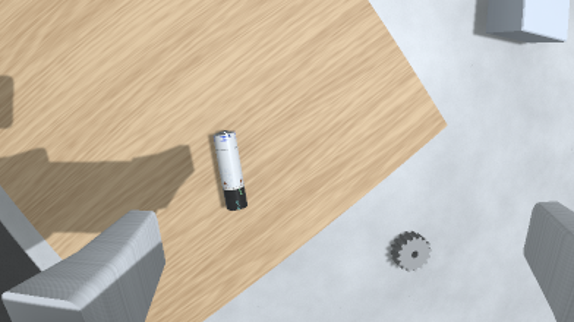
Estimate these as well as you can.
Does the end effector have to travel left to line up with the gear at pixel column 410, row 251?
No.

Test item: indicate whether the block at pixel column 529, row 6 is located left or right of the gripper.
Right.

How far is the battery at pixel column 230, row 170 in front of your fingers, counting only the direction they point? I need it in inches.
6.9 in.

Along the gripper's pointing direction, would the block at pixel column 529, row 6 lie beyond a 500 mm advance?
No.

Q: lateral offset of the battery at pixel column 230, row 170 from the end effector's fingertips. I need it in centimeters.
6.1 cm to the left.

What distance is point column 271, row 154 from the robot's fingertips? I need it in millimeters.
211 mm.

